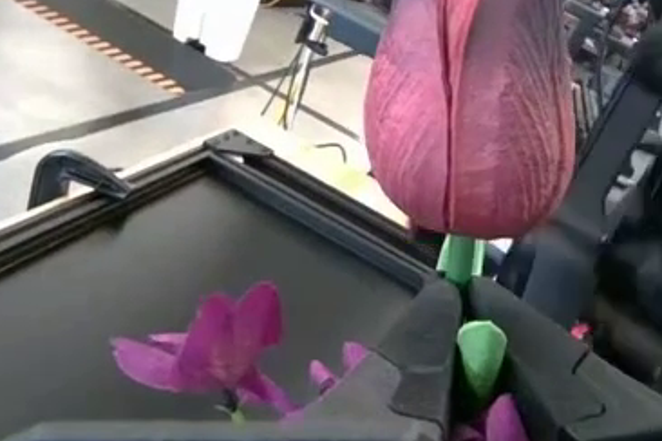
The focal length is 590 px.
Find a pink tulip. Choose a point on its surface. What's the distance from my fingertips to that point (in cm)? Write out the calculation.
Where the fingertips would meet: at (464, 301), depth ~ 11.0 cm
Pink tulip: at (469, 67), depth ~ 8.7 cm
Ahead = object depth - fingertip depth = 8.7 - 11.0 = -2.3 cm
Right of the fingertips ~ -0.1 cm
Down from the fingertips ~ -3.9 cm
Straight-line distance = sqrt(ahead**2 + right**2 + down**2) = sqrt((-2.3)**2 + (-0.1)**2 + (-3.9)**2) = 4.5 cm
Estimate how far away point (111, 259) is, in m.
0.479
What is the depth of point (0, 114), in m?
1.999
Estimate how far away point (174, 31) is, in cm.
317.6
